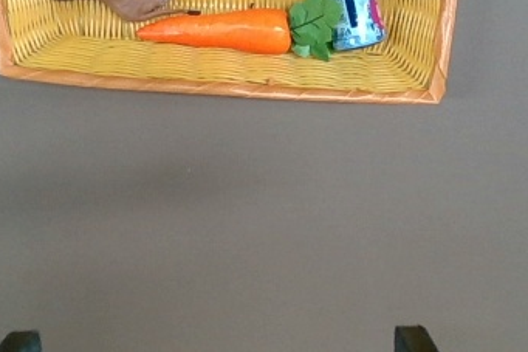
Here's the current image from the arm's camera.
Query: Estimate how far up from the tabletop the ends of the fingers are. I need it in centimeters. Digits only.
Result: 42.8
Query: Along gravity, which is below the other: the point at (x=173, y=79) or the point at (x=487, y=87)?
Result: point at (x=487, y=87)
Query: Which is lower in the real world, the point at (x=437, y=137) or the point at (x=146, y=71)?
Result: point at (x=437, y=137)
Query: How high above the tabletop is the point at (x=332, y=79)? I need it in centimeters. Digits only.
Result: 4.1
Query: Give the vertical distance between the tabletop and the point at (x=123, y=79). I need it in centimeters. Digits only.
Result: 5.8
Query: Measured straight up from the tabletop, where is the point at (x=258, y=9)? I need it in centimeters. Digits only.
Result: 1.7
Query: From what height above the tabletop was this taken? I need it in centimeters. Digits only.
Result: 57.7
